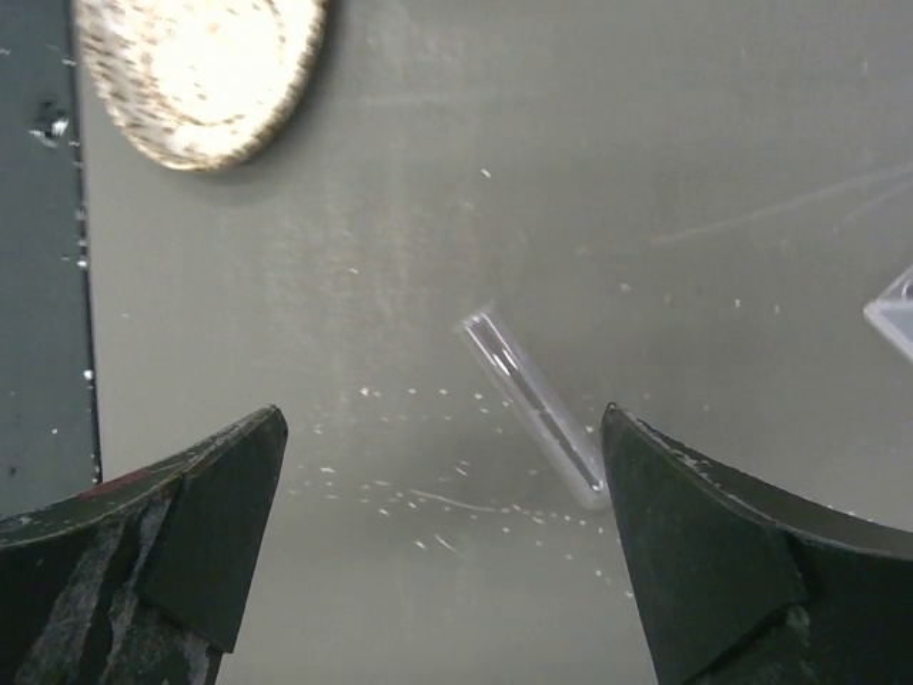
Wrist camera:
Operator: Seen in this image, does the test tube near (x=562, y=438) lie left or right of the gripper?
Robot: Right.
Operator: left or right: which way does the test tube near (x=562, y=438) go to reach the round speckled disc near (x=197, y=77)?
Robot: Left.
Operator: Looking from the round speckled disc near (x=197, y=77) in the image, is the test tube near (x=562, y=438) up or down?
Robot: Down.
